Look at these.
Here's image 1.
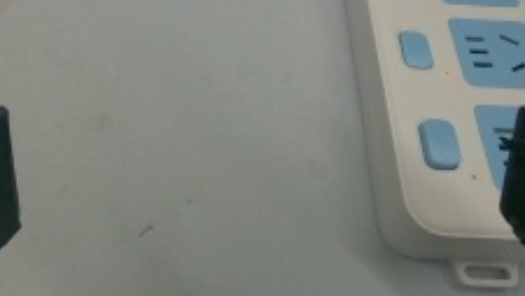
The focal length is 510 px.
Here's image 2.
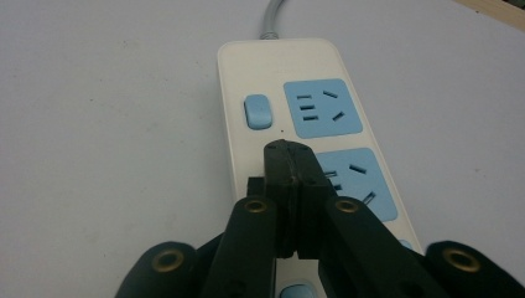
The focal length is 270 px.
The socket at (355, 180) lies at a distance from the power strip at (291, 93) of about 5.2 cm.
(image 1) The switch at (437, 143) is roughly 1.3 cm across.
